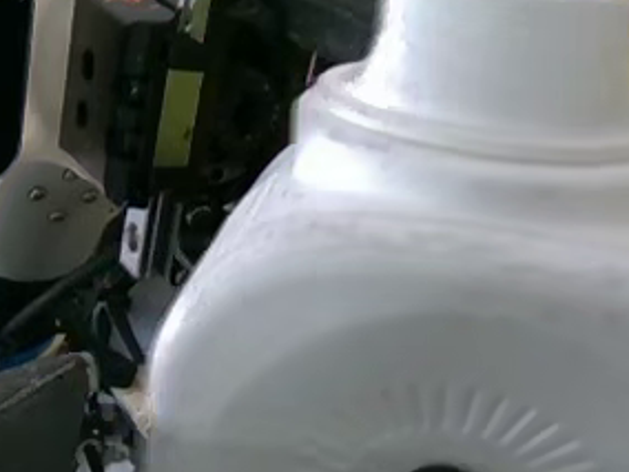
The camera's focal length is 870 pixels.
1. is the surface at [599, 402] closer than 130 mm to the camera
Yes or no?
yes
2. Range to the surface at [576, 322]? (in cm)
I'd say 7 cm.
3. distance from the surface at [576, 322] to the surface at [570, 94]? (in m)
Roughly 0.02 m in a straight line.
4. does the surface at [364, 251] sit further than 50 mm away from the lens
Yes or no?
yes
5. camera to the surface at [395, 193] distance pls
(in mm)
About 74 mm from the camera.
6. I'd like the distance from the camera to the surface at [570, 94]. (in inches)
The surface at [570, 94] sits about 3 in away.
